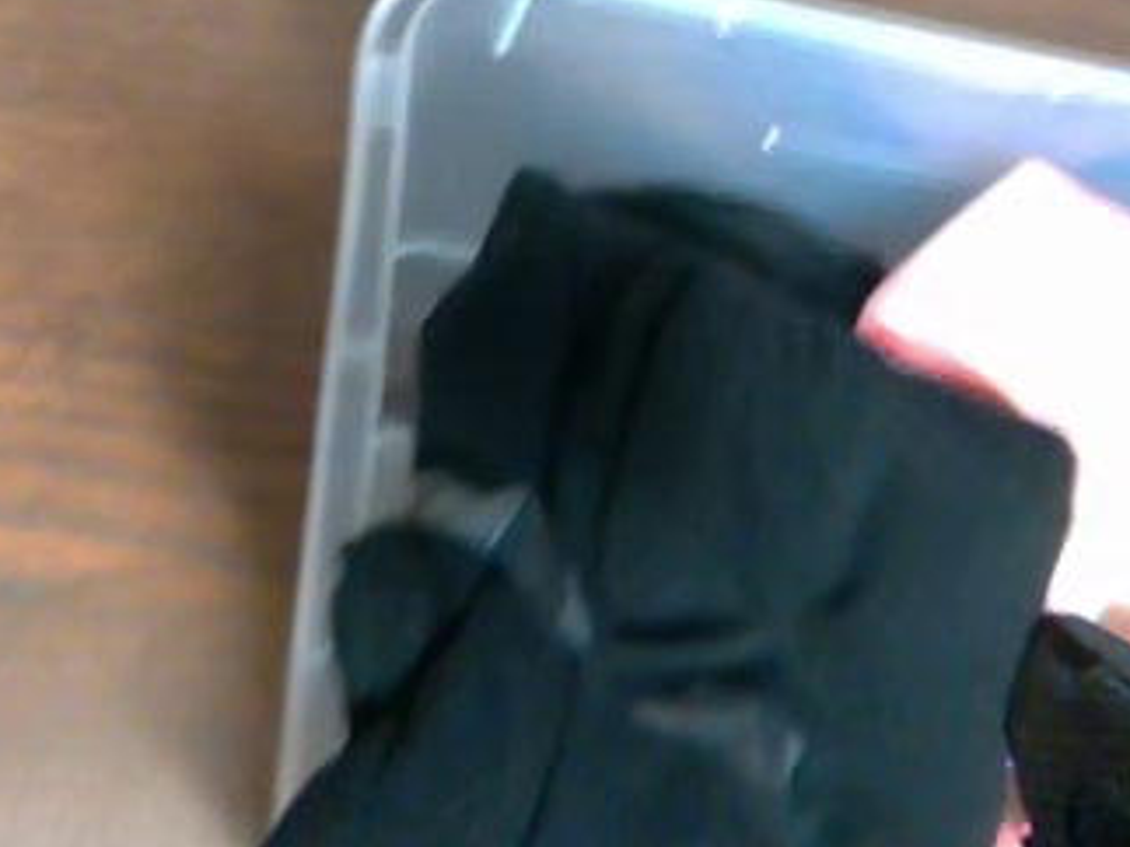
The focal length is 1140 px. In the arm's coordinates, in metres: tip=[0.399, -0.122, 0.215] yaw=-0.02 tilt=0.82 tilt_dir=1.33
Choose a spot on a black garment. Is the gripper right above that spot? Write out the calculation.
Black garment: pixel (456, 771)
Going straight down, the gripper lands at: (246, 681)
Error right in the picture ~ 0.022 m
Error up in the picture ~ -0.013 m
Picture right, in the arm's axes = (cos(yaw), sin(yaw)) = (cos(-0.02), sin(-0.02)) = (1.000, -0.020)
Picture up, in the arm's axes = (-sin(yaw), cos(yaw)) = (0.020, 1.000)
Move = error right * picture right + error up * picture up = 0.022 * (1.000, -0.020) + (-0.013) * (0.020, 1.000) = (0.022, -0.013) m
New position = tip + move = (0.399, -0.122) + (0.022, -0.013) = (0.421, -0.135) m
Distance to move = sqrt(0.022**2 + (-0.013)**2) = 0.026 m
Lined up (within 0.02 m)? 0.026 >= 0.02, so no
